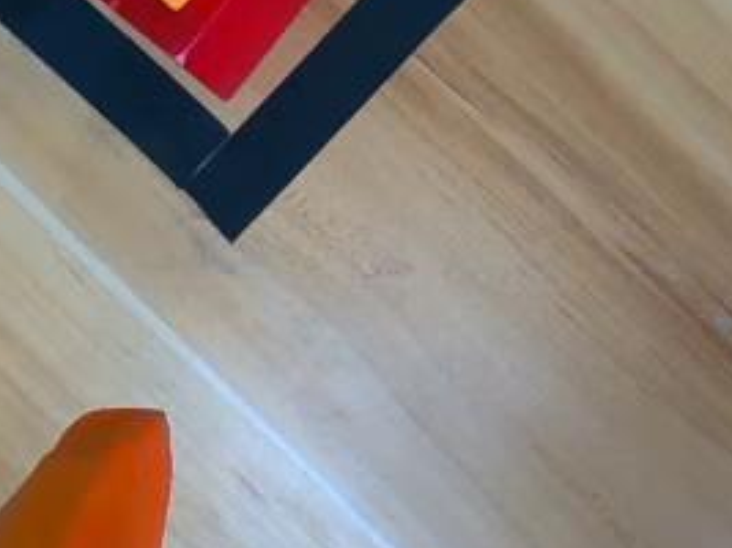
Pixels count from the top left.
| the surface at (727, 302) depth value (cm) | 26.7 |
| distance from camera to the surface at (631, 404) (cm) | 26.8 |
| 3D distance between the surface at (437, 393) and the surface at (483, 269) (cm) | 3.4 |
